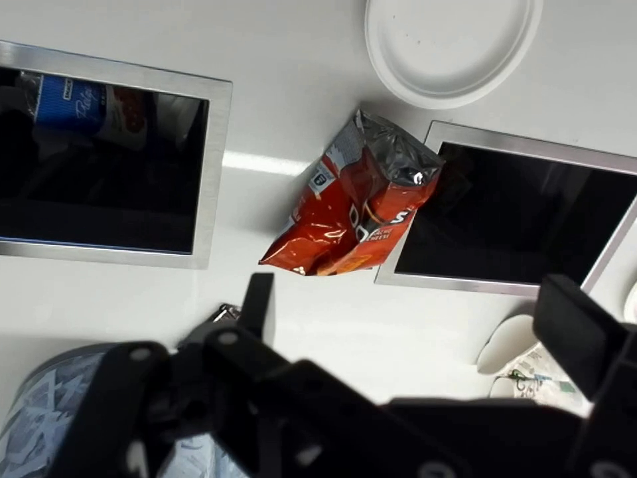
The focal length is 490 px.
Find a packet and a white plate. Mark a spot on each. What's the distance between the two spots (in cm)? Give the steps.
Packet: at (375, 178), depth ≈ 37.9 cm
White plate: at (448, 45), depth ≈ 41.2 cm
Offset across the image ≈ 13.4 cm
Depth offset = 41.2 - 37.9 = 3.3 cm
Distance = sqrt(offset across the image^2 + depth offset^2) = sqrt(13.4^2 + 3.3^2) = 13.8 cm
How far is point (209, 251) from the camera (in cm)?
48.0
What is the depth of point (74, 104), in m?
0.583
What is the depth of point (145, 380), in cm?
9.8
